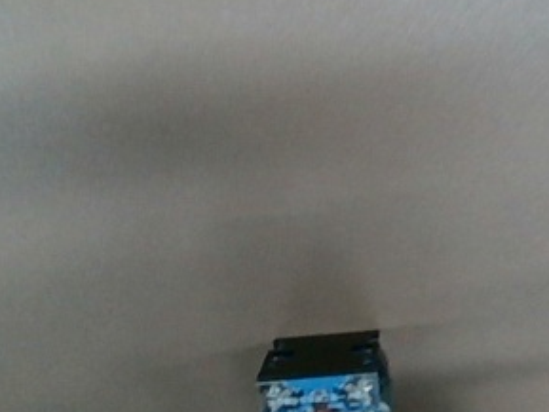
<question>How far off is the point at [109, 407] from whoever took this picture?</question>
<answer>It's roughly 9.4 inches from the lens.</answer>
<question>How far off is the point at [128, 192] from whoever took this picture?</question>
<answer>It's roughly 8.6 inches from the lens.</answer>
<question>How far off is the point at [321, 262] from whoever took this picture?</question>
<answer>It's roughly 8.5 inches from the lens.</answer>
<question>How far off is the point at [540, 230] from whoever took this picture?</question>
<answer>It's roughly 7.9 inches from the lens.</answer>
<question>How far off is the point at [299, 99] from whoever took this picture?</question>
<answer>It's roughly 8.0 inches from the lens.</answer>
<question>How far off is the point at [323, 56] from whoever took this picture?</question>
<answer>It's roughly 7.9 inches from the lens.</answer>
